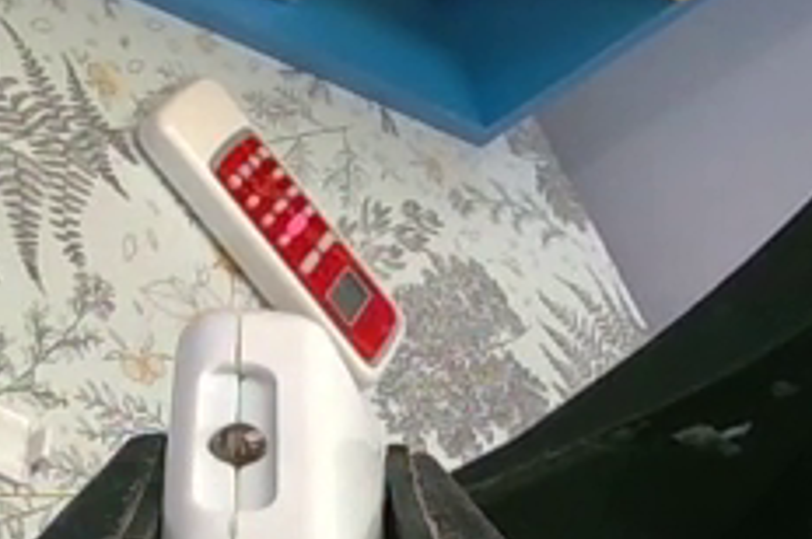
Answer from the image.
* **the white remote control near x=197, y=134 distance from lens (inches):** 20.3
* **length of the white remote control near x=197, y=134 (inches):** 5.2
